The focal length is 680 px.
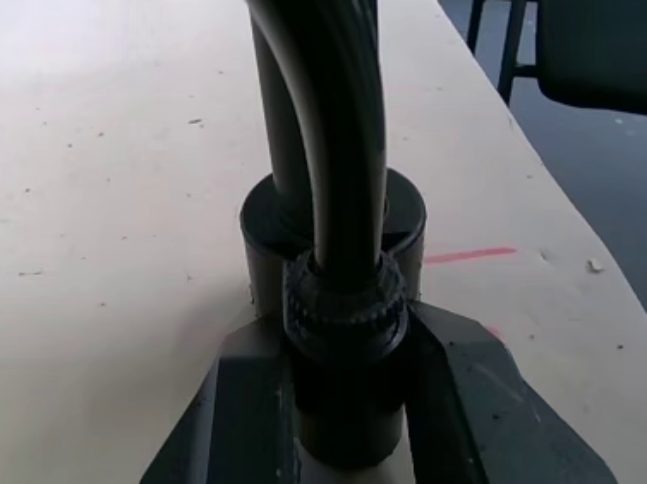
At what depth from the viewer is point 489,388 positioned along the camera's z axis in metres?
0.073

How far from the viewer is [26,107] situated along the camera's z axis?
0.162 metres

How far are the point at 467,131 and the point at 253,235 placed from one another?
7.8 centimetres

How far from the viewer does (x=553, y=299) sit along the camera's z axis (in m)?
0.118

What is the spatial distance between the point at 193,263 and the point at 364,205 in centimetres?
6.0

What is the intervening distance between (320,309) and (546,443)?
2.8 centimetres

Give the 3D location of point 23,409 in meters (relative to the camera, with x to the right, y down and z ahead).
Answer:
(-0.046, 0.026, 0.100)

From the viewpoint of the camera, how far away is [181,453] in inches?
2.59

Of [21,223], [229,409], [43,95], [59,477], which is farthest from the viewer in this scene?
[43,95]

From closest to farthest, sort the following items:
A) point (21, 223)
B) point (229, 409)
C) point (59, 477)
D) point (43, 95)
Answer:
1. point (229, 409)
2. point (59, 477)
3. point (21, 223)
4. point (43, 95)

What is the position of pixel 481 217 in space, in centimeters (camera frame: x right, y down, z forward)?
(3.0, -0.5, 13.4)

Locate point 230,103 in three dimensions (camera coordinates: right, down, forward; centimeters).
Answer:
(-2.2, -3.3, 16.3)

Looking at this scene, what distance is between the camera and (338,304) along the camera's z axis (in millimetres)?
79

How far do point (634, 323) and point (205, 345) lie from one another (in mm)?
71

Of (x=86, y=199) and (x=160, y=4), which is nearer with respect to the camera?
(x=86, y=199)

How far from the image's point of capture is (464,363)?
7.8 centimetres

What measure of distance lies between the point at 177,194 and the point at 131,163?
0.016m

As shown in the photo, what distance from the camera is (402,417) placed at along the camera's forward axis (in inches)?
3.75

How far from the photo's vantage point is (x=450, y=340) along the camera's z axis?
0.082m

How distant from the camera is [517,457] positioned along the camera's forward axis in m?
0.065

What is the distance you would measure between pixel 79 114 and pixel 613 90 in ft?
2.472

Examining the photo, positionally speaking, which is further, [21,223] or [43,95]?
[43,95]

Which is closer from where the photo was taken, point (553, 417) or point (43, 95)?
point (553, 417)
